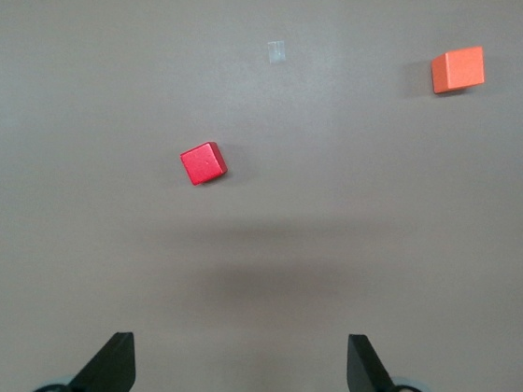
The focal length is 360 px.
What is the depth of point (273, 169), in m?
0.565
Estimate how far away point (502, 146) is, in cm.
54.7
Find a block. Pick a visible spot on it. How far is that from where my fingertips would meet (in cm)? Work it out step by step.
Where the fingertips would meet: pixel (242, 342), depth ≈ 16.4 cm
Block: pixel (459, 70), depth ≈ 49.2 cm
Ahead = object depth - fingertip depth = 49.2 - 16.4 = 32.8 cm
Right of the fingertips ≈ 27.6 cm
Down from the fingertips ≈ -24.8 cm
Distance = √(ahead² + right² + down²) = √(32.8² + 27.6² + (-24.8)²) = 49.5 cm
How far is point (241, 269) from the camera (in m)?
0.596
